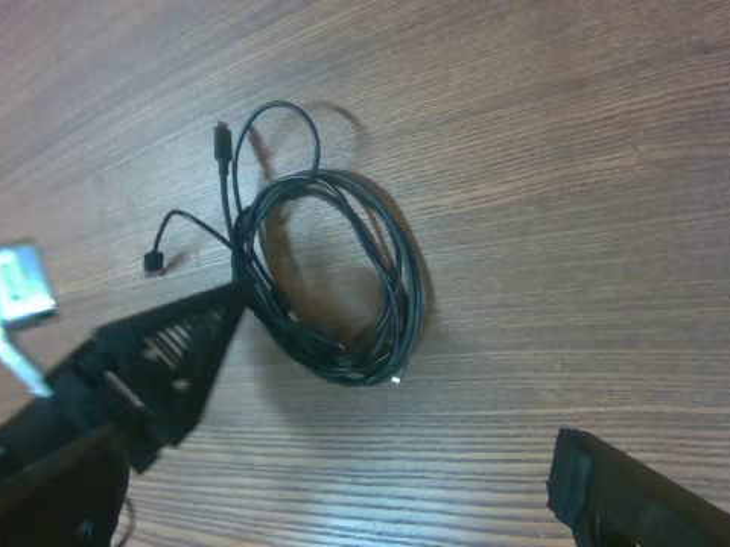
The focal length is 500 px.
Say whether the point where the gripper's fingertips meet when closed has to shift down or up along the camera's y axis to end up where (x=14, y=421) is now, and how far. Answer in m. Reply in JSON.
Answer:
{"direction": "down", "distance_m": 0.036}

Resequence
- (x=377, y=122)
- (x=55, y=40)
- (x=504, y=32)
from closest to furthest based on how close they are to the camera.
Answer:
1. (x=504, y=32)
2. (x=377, y=122)
3. (x=55, y=40)

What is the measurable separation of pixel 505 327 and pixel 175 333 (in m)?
0.181

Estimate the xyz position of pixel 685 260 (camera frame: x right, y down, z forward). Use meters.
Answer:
(0.156, -0.006, 0.244)

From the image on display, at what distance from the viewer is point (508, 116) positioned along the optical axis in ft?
0.897

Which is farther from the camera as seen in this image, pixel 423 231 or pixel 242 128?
pixel 242 128

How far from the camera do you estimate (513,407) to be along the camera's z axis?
28.6 centimetres

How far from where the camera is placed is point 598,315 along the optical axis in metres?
0.263

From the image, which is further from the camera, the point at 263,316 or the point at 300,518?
the point at 300,518

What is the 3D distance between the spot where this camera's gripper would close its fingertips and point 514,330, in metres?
0.207

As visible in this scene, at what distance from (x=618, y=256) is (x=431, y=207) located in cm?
10.3

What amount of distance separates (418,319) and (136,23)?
12.97 inches

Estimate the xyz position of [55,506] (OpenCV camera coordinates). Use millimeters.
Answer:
(-45, 34, 69)

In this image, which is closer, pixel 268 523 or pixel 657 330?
pixel 657 330

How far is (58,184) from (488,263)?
0.400m

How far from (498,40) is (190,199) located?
0.801ft

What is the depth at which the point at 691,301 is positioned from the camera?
0.245 m

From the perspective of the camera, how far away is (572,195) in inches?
10.36

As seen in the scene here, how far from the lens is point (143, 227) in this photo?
1.323 ft

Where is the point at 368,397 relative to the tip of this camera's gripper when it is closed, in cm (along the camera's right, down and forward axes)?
(0.6, 4.7, 23.1)

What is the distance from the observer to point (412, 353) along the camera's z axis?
0.309 metres

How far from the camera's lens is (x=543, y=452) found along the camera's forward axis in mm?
281

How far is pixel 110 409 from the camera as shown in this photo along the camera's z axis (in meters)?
0.219

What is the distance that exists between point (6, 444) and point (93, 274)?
0.801 ft

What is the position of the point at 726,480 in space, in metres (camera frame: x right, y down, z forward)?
(0.176, 0.101, 0.245)

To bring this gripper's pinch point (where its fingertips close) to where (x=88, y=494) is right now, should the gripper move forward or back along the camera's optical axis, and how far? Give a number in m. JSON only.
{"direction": "back", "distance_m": 0.017}

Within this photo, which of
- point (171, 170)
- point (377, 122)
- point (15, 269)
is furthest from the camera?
point (171, 170)
